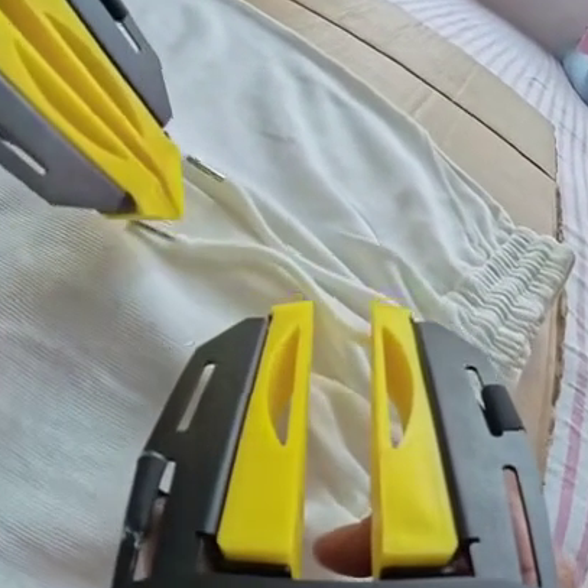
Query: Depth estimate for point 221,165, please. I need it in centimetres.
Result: 37.3 centimetres.
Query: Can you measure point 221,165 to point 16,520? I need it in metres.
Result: 0.324 metres.
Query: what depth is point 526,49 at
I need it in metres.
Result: 1.521 metres.
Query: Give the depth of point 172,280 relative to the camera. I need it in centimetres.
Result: 27.5 centimetres.
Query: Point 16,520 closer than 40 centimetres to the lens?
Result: Yes.
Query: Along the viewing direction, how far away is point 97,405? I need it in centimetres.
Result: 22.1 centimetres.
